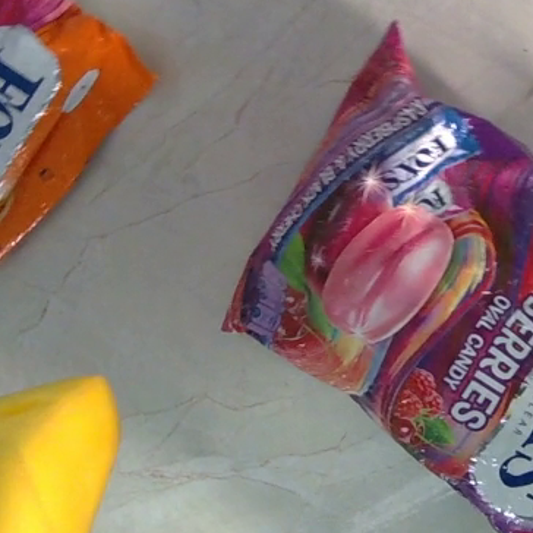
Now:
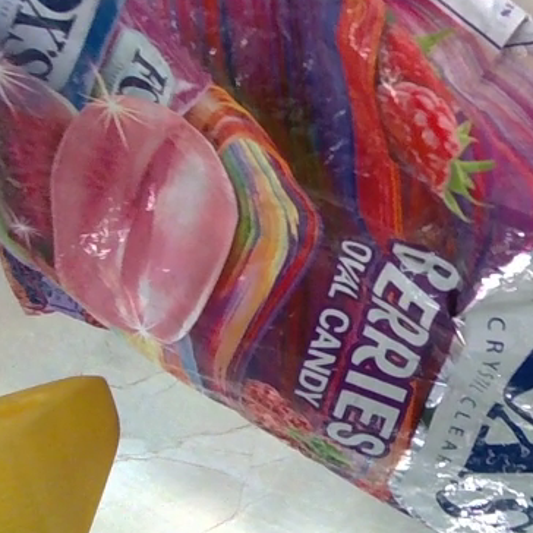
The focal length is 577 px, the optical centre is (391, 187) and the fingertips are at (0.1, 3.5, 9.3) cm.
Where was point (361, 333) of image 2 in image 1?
[488, 350]
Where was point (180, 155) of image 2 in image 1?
[428, 239]
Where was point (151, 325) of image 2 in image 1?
[368, 329]
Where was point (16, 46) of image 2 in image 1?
[389, 175]
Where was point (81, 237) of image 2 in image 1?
[350, 271]
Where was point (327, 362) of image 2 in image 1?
[467, 363]
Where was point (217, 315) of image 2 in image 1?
[415, 326]
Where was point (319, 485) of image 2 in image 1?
[373, 504]
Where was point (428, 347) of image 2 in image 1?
[525, 360]
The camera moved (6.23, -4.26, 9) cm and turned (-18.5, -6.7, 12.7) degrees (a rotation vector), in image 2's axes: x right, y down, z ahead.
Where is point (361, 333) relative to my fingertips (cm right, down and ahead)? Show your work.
In image 1: (488, 350)
Lens distortion: small
With the camera's turn undone = (488, 350) rotated by (18.5, 6.7, -12.7) degrees = (568, 130)
Shift in x = 568 − 361 = 207 px
Pixels from centre = 568 − 391 = 177 px
Depth = (focal length × move right − pixels from centre × move ahead) ÷ shift = (577 × 6.23 − 177 × 9) ÷ 207 = (3594.71 − 1593) ÷ 207 = 2001.71 ÷ 207 = 9.7 cm
Right of the camera = (x − centre x) × depth ÷ focal length = (361 − 391) × 9.7 ÷ 577 = -0.5 cm
Down from the camera = (y − centre y) × depth ÷ focal length = (333 − 187) × 9.7 ÷ 577 = 2.5 cm
From the fingertips = (right, down, depth) − fingertips = (-0.5, 2.5, 9.7) − (0.1, 3.5, 9.3) = (-0.6, -1.0, 0.4) cm
Would the fingertips close on that exact spot? maybe
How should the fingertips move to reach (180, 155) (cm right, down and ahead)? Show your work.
In image 1: (428, 239)
Lens distortion: small
With the camera's turn undone = (428, 239) rotated by (18.5, 6.7, -12.7) degrees = (488, 33)
Shift in x = 488 − 180 = 308 px
Pixels from centre = 488 − 391 = 97 px
Depth = (focal length × move right − pixels from centre × move ahead) ÷ shift = (577 × 6.23 − 97 × 9) ÷ 308 = (3594.71 − 873) ÷ 308 = 2721.71 ÷ 308 = 8.8 cm
Right of the camera = (x − centre x) × depth ÷ focal length = (180 − 391) × 8.8 ÷ 577 = -3.2 cm
Down from the camera = (y − centre y) × depth ÷ focal length = (155 − 187) × 8.8 ÷ 577 = -0.5 cm
From the fingertips = (right, down, depth) − fingertips = (-3.2, -0.5, 8.8) − (0.1, 3.5, 9.3) = (-3.3, -4.0, -0.5) cm
Would the fingertips close on that exact spot? no
